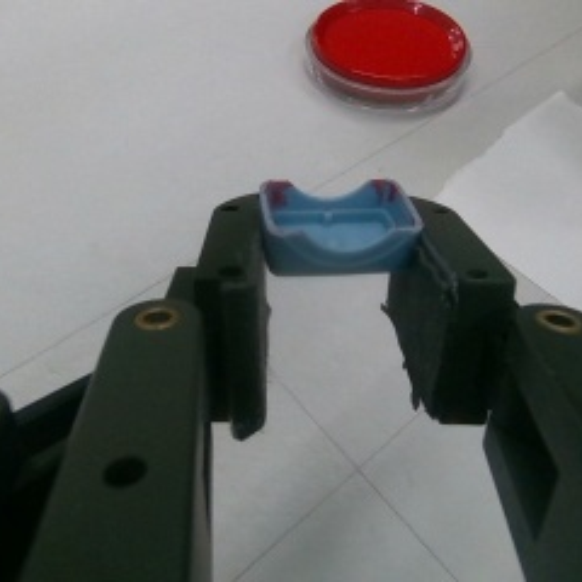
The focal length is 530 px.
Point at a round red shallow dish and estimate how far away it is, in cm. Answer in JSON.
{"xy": [389, 42], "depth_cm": 25.4}
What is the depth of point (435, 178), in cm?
22.0
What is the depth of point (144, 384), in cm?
6.6
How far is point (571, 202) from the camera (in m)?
0.213
